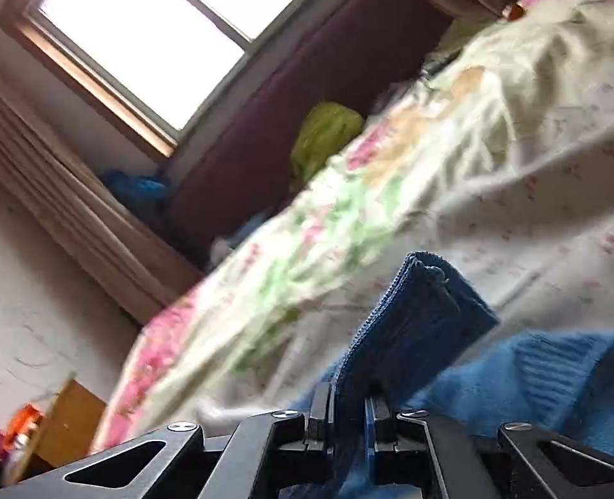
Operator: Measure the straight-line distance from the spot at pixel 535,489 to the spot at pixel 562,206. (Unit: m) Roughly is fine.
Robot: 0.3 m
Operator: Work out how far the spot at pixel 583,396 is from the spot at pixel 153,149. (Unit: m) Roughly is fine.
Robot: 2.4 m
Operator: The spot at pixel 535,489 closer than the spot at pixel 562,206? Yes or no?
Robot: Yes
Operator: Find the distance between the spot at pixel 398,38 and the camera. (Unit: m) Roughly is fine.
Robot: 1.8 m
